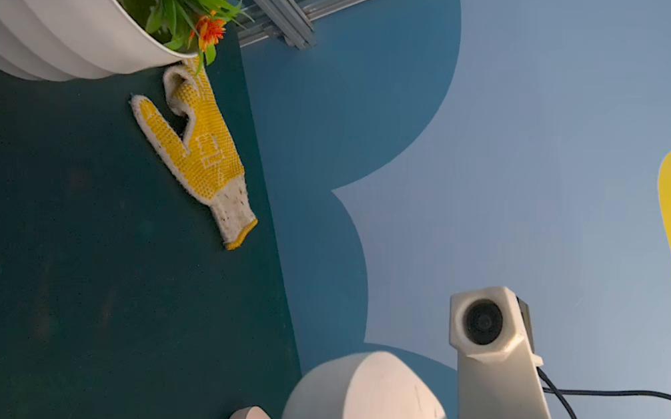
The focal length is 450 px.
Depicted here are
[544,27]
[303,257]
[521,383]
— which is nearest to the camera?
[521,383]

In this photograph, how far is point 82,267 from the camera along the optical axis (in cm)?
35.1

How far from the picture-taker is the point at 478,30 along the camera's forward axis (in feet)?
1.983

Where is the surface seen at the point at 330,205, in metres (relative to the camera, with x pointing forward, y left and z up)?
(0.664, 0.001, 0.002)

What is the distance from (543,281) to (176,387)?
0.439 metres

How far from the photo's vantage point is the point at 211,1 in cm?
31.5

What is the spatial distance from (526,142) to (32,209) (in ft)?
1.705

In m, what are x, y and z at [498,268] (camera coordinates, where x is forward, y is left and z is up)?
(0.575, -0.223, -0.077)

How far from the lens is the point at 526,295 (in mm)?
560

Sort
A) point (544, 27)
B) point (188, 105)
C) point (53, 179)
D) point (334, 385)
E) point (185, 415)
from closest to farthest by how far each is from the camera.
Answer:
1. point (334, 385)
2. point (53, 179)
3. point (185, 415)
4. point (188, 105)
5. point (544, 27)

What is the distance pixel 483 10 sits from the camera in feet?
1.979

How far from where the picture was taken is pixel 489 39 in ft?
1.962

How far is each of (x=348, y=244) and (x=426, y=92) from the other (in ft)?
0.750

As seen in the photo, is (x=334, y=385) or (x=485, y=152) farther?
(x=485, y=152)

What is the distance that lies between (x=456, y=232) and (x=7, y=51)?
47.7cm

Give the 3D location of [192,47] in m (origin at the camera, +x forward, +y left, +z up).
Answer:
(0.331, 0.093, 0.100)

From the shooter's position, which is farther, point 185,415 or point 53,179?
point 185,415

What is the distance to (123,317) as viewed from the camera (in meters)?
0.369

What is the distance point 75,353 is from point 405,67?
1.632 feet

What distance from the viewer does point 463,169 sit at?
60.0 cm

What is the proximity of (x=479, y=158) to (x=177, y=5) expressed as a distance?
41.5cm

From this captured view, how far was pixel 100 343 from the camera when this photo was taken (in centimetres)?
34.7
